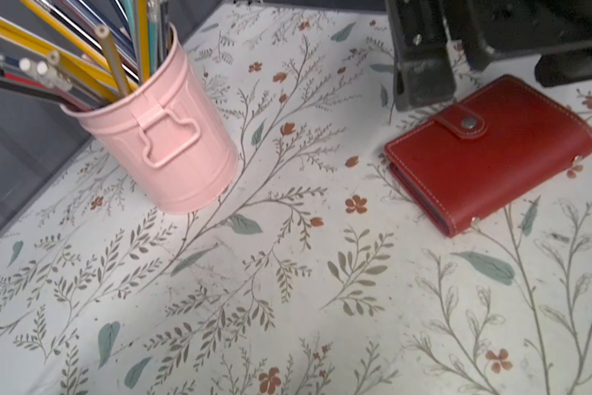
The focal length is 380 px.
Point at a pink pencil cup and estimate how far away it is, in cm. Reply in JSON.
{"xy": [163, 133], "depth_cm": 26.4}
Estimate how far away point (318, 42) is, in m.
0.402
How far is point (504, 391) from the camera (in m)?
0.190
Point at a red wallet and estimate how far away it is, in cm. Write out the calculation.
Position in the image: (490, 147)
Edge pixels: (462, 100), (519, 196)
Span in pixels = sqrt((519 - 462)^2 + (196 - 100)^2) = 112 px
Actual span ≈ 7.4 cm
Distance from the camera = focal length * actual span / span in pixels = 380 * 7.4 / 112 = 25.1 cm
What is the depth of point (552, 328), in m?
0.199
